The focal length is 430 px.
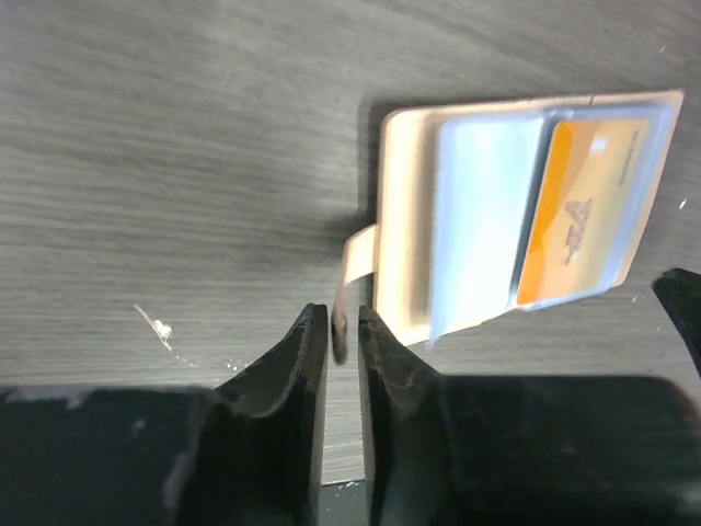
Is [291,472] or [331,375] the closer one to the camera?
[291,472]

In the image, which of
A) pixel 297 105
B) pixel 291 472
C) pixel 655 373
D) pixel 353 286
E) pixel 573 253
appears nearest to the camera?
pixel 291 472

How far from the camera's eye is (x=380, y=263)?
17.4 centimetres

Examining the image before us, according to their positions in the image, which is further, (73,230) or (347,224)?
(347,224)

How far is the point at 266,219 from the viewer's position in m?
0.156

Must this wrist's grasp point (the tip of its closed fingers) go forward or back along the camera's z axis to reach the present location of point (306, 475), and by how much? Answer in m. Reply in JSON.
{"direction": "back", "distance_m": 0.076}

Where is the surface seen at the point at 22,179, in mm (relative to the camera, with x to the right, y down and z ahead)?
(-96, -25, 123)

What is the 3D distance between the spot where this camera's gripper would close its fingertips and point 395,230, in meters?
0.043

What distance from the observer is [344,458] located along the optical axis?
23.1 cm

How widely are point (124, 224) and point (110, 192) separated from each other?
11 mm

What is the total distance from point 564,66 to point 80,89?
0.572ft

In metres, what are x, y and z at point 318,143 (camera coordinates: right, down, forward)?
(-0.012, -0.043, 0.150)

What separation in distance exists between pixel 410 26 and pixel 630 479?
0.149 metres

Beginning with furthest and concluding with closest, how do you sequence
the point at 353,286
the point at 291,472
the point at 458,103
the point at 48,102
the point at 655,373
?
the point at 655,373 → the point at 353,286 → the point at 458,103 → the point at 48,102 → the point at 291,472

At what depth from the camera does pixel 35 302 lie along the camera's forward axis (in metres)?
0.139

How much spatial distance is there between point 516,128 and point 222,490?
160mm

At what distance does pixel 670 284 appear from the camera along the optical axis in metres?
0.176

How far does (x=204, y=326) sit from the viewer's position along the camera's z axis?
166 mm

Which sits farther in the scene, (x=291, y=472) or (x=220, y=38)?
(x=220, y=38)

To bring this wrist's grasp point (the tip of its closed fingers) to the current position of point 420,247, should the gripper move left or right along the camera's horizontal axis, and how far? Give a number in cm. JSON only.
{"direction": "right", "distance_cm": 3.1}

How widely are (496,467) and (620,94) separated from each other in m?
0.214

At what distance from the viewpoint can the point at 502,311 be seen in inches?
8.06

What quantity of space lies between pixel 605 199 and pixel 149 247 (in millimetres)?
195

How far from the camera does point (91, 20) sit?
0.113 meters

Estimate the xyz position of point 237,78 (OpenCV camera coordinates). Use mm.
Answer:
(-35, -58, 132)

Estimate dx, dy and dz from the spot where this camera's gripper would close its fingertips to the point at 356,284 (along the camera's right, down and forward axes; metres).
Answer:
(0.005, -0.010, 0.034)

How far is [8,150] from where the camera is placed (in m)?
0.119
